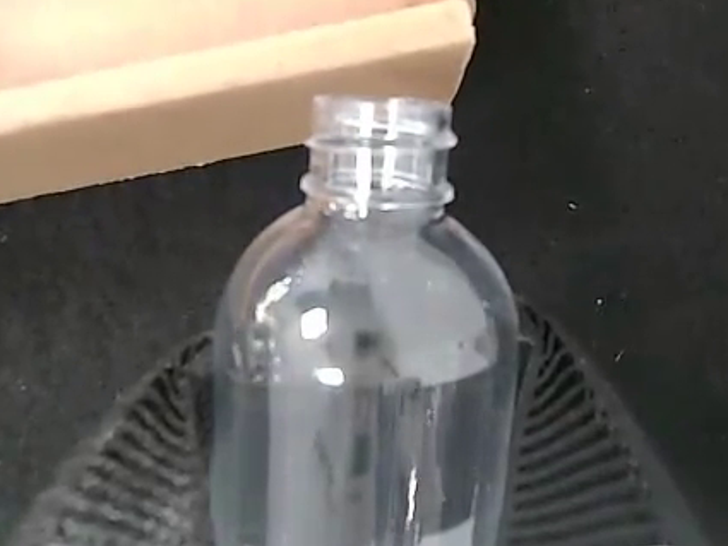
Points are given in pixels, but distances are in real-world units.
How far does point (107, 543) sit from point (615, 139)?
12.8cm

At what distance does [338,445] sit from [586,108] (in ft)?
0.327

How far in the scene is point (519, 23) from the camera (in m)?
0.167

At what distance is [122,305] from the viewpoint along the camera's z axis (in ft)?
0.561

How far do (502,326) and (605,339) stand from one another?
0.199ft

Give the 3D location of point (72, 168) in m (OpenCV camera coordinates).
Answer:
(-0.056, -0.020, 0.151)

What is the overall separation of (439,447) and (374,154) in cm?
4.1

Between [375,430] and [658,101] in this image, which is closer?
[375,430]

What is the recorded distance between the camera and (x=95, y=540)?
0.089 meters

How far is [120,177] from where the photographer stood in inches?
6.53

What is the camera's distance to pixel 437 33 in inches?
4.62

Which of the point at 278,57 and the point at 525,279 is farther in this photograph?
the point at 525,279

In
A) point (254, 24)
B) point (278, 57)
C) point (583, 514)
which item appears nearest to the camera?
point (583, 514)

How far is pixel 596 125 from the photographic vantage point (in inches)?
6.56

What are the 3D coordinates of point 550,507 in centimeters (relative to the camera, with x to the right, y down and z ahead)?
(2.2, 2.8, 9.3)

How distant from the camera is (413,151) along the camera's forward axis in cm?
10.4

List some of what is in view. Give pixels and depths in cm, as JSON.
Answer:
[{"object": "uncapped bottle", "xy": [375, 175], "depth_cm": 10.5}]

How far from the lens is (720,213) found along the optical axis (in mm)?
166
